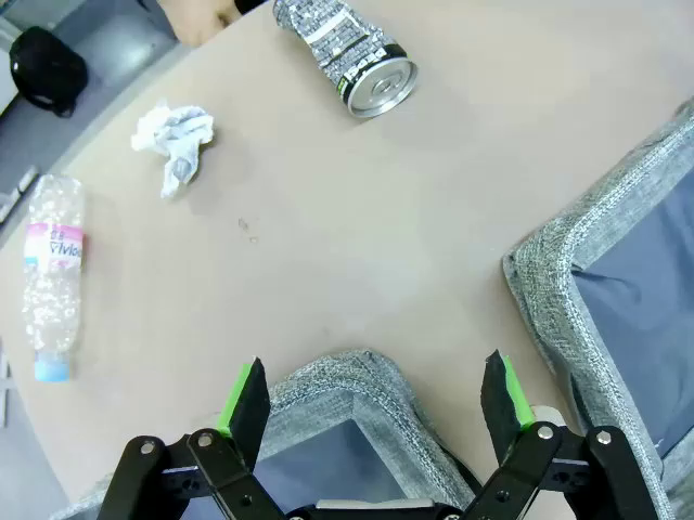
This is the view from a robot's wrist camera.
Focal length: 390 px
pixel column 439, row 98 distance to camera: 249 mm
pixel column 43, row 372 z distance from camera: 241 mm
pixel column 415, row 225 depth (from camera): 242 mm
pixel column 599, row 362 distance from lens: 137 mm
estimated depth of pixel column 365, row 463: 224 mm
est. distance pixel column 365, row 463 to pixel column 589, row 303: 169 mm
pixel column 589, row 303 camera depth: 210 mm
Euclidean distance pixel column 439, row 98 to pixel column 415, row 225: 92 mm
